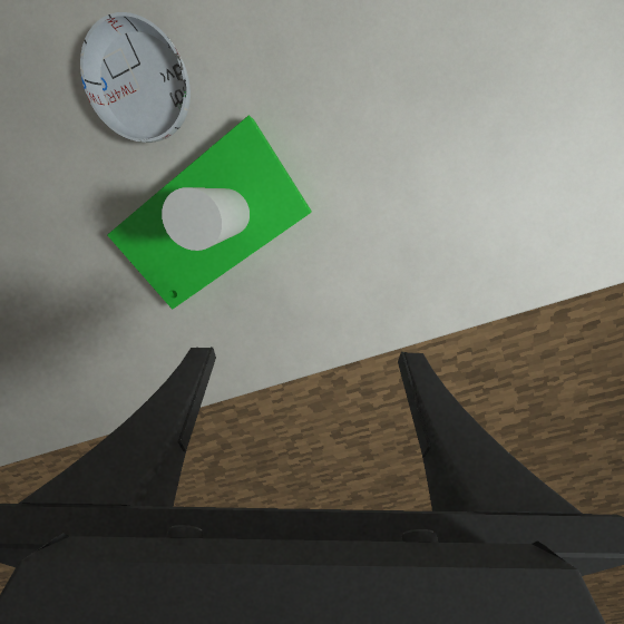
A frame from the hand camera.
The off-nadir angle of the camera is 22 degrees.
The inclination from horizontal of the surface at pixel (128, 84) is 0 degrees.
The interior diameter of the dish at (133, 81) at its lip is 0.06 m.
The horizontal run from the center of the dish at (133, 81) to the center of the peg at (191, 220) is 0.09 m.
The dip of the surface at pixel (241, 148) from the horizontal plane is 0 degrees.
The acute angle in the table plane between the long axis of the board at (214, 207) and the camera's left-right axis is 34 degrees.
